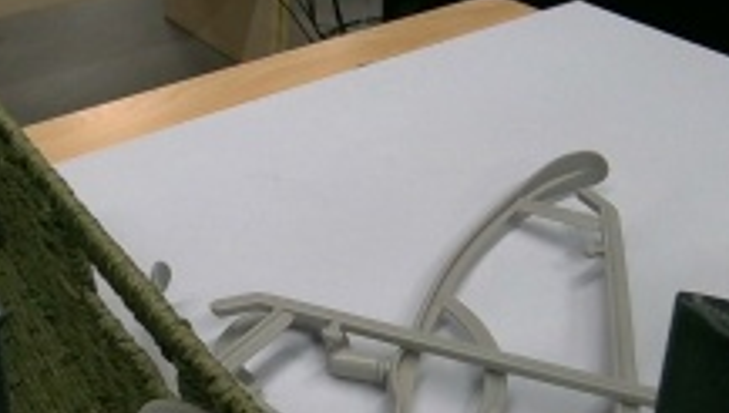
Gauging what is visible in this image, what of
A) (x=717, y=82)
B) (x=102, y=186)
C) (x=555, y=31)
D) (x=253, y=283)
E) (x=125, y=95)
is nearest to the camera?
(x=253, y=283)

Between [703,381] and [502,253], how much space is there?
1.135 ft

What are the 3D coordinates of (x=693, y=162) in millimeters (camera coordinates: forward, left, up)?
(541, -221, 28)

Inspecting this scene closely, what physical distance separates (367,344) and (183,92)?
1.084ft

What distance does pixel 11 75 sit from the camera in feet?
6.051

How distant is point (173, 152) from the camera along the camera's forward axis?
0.486m

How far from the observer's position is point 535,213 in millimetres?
451

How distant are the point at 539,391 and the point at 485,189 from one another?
169 millimetres

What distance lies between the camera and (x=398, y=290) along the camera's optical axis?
0.395 metres

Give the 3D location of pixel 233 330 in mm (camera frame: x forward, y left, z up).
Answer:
(355, 66, -62)

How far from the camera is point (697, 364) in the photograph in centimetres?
9.1

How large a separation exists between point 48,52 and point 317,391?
6.313 feet

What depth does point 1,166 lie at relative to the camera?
297 millimetres

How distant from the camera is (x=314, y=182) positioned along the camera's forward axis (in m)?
0.472

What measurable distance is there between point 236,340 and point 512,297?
156 mm

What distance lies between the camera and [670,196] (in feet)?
1.641

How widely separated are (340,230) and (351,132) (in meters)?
0.117

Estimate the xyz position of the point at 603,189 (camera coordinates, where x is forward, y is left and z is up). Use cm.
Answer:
(50.1, -15.1, 0.9)

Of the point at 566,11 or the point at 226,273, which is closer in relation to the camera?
the point at 226,273

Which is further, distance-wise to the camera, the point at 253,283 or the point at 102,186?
the point at 102,186

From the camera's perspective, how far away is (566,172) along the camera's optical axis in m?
0.479

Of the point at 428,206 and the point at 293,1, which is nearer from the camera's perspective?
the point at 428,206

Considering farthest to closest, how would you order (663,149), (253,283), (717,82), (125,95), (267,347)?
(125,95) > (717,82) > (663,149) > (253,283) > (267,347)
